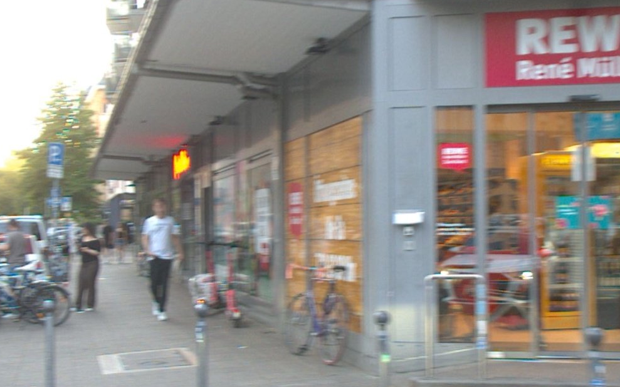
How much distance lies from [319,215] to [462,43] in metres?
3.25

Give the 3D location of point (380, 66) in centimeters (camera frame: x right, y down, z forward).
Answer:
(67, -116, 973)

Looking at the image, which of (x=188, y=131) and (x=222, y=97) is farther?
(x=188, y=131)

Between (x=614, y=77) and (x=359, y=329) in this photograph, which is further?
(x=359, y=329)

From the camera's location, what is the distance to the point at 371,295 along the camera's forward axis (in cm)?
996

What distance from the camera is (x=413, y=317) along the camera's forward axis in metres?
9.63

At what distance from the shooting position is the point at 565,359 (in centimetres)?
913

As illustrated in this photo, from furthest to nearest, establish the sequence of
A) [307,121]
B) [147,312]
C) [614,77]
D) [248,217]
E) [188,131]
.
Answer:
[188,131], [147,312], [248,217], [307,121], [614,77]

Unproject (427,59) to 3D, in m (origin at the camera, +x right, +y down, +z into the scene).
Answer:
(1.12, -1.22, 9.66)

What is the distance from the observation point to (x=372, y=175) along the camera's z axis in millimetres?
10007

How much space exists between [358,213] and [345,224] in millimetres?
541

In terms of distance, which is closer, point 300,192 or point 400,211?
point 400,211

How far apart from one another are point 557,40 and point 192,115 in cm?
1102

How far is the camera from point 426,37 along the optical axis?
9.69m

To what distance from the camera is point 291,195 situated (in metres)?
13.6

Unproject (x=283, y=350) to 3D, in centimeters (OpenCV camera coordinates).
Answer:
(-31, 172, 1157)

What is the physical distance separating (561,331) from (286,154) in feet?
14.1

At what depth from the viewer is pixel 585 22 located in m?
9.44

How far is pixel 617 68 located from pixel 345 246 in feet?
10.9

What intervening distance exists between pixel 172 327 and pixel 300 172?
11.0 feet

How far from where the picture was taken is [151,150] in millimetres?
28738

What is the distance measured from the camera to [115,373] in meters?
10.4

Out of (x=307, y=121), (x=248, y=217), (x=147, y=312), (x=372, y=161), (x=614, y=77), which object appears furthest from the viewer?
(x=147, y=312)
